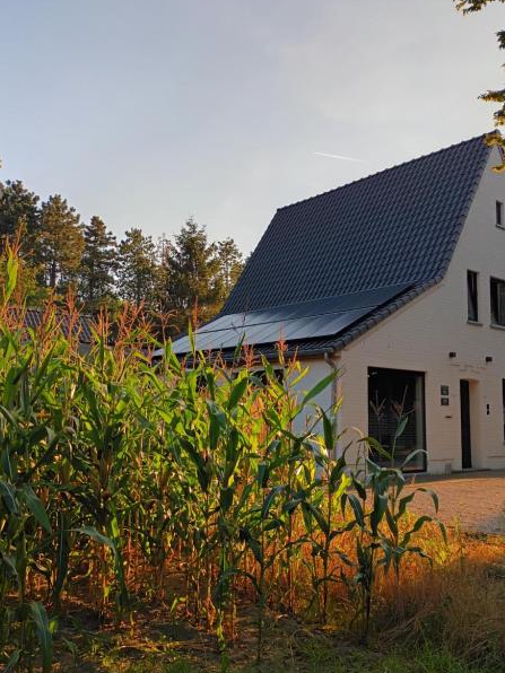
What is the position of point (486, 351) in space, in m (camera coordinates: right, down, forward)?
(6.17, 0.40, 15.77)

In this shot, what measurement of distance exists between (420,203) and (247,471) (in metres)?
14.7

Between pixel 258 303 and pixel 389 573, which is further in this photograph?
pixel 258 303

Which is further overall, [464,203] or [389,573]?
[464,203]

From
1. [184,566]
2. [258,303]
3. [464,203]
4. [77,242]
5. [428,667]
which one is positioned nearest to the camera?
[428,667]

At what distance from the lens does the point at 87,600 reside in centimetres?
350

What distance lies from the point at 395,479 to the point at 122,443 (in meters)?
1.48

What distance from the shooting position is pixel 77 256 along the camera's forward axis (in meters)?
39.9

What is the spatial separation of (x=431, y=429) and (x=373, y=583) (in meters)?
10.8

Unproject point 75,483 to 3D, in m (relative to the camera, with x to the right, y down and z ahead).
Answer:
(-0.87, 0.73, 2.99)

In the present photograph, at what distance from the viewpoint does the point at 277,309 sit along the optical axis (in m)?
16.8

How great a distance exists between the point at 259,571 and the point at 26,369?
2.05 m

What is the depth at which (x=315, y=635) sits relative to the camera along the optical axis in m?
3.27

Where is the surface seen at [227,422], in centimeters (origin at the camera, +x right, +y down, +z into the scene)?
(-12, 43, 297)

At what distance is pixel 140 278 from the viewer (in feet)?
124

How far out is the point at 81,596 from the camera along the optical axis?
3536mm

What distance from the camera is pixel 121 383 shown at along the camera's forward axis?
3371mm

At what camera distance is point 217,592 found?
2854mm

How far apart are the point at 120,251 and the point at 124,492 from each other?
134 ft

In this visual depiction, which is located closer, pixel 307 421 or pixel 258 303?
pixel 307 421

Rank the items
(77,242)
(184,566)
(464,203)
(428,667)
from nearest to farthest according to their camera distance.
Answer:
(428,667), (184,566), (464,203), (77,242)

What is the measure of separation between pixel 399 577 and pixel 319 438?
0.96 metres

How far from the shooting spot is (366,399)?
40.6ft
